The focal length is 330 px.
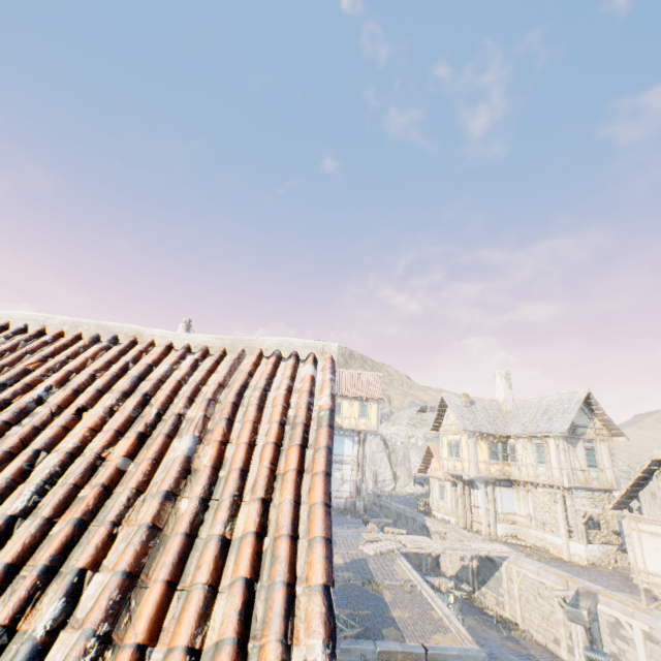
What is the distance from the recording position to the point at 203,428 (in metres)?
2.41

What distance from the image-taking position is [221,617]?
1.43 meters

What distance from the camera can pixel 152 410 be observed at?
8.09ft

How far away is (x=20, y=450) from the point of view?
6.88 feet

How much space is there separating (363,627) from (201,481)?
11.0 metres

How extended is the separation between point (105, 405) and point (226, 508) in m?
1.34

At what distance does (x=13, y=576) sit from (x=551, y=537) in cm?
2721

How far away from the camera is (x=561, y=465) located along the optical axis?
20.4 meters

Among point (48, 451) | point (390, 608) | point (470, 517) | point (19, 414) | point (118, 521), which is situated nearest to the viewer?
point (118, 521)

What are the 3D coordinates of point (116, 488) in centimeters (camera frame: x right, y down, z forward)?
(-125, 92, 193)

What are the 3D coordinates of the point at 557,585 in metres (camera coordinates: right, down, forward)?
(11.05, 12.41, 16.11)

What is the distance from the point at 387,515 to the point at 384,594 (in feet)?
82.3

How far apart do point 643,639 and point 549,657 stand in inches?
184

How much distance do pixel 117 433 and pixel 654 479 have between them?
22774 mm

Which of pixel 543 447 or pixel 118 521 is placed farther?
pixel 543 447

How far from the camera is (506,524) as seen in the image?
76.6 feet

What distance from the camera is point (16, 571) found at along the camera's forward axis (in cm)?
149

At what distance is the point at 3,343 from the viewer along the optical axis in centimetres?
314

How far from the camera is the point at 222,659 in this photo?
49.9 inches

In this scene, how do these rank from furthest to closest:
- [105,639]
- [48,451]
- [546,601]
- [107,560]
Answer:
[546,601] > [48,451] > [107,560] > [105,639]

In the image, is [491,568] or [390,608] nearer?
[390,608]

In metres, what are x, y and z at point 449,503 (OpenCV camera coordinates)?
(10.29, 14.93, 28.52)

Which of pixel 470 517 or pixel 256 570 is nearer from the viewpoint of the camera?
pixel 256 570
